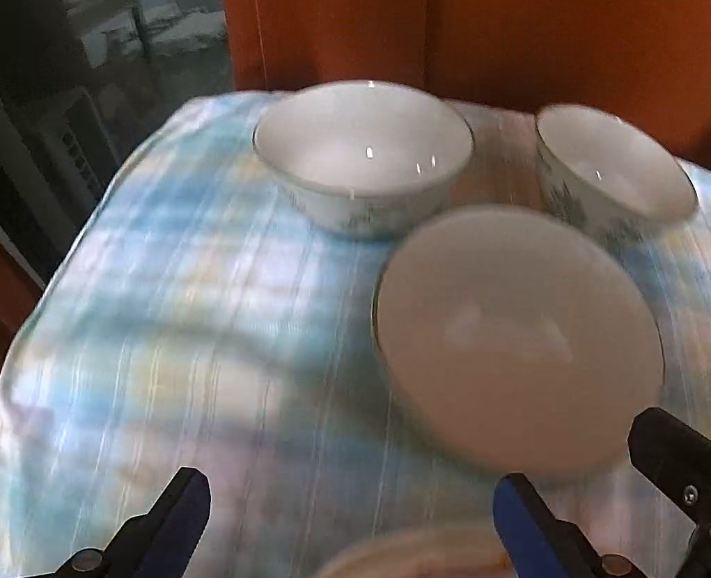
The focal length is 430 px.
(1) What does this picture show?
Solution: Several pale round dishes, some with leafy patterns on the outside, sit on a pastel checked cloth, with dark gripper fingers at the bottom edge.
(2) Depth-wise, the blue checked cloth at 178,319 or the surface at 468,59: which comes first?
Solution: The blue checked cloth at 178,319.
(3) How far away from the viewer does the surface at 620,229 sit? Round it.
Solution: 23 cm.
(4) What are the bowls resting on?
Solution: A pastel checked cloth
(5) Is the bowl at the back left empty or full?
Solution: It looks empty.
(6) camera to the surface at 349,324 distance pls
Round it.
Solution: 24 cm.
